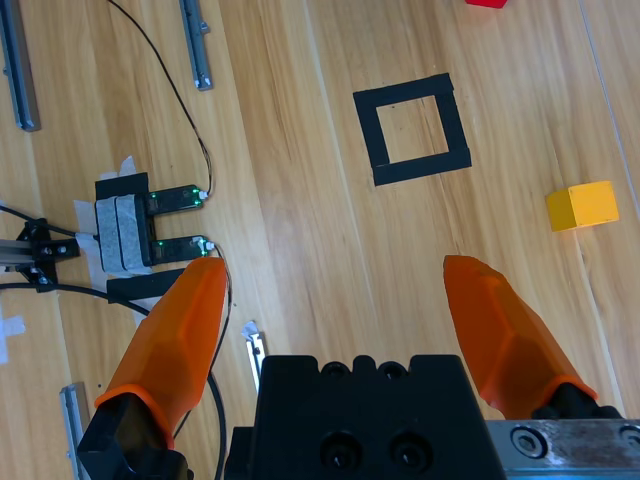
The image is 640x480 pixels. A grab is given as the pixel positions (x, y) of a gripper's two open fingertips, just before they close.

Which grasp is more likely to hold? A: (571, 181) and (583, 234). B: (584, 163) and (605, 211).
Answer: A

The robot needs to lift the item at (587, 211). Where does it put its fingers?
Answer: [[567, 180], [576, 238]]

